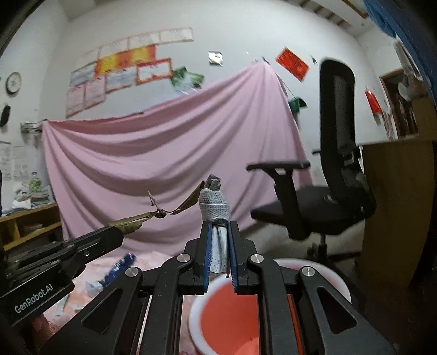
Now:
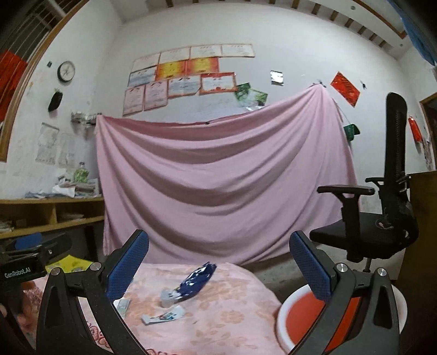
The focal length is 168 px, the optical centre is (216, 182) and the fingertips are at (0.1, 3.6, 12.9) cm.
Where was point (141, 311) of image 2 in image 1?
[75, 303]
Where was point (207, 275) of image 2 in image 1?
[128, 266]
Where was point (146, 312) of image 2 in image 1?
[78, 303]
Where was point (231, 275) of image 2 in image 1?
[150, 264]
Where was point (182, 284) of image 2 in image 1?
[106, 276]
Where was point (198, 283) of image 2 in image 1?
[119, 274]
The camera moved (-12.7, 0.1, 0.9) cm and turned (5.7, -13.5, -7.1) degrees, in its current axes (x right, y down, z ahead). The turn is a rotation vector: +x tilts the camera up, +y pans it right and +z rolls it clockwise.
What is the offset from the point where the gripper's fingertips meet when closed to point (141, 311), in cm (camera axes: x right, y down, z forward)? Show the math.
In image 1: (75, 303)
Lens distortion: too large to triangulate
Depth ~ 19.5 cm
Right of the camera ~ -12.4 cm
Down from the camera ~ 21.6 cm
Offset = (right, down, depth) - fingertips = (-12.4, 21.6, 19.5) - (0.1, 3.6, 12.9) = (-12.5, 18.0, 6.6) cm
Would the fingertips close on that exact spot? no
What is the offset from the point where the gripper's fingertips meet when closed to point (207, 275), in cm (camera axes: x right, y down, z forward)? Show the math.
In image 1: (128, 266)
Lens distortion: too large to triangulate
Depth ~ 30.8 cm
Right of the camera ~ -1.8 cm
Down from the camera ~ 19.2 cm
Offset = (right, down, depth) - fingertips = (-1.8, 19.2, 30.8) - (0.1, 3.6, 12.9) = (-1.9, 15.6, 17.9) cm
Would the fingertips close on that exact spot? no
